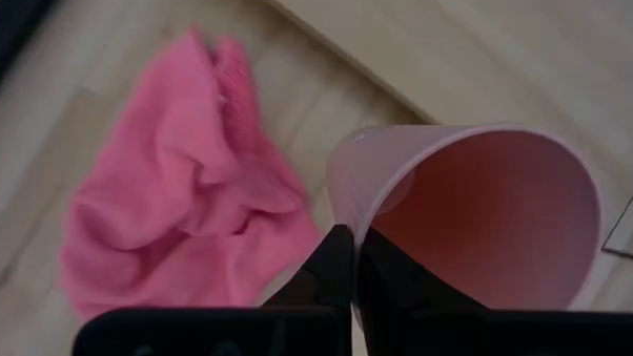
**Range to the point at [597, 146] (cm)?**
26.9

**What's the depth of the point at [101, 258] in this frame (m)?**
0.219

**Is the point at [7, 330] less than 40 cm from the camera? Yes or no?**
Yes.

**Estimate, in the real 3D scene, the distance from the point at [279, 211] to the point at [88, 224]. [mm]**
122

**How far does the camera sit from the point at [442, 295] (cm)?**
6.2

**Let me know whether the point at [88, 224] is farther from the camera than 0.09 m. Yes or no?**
Yes.

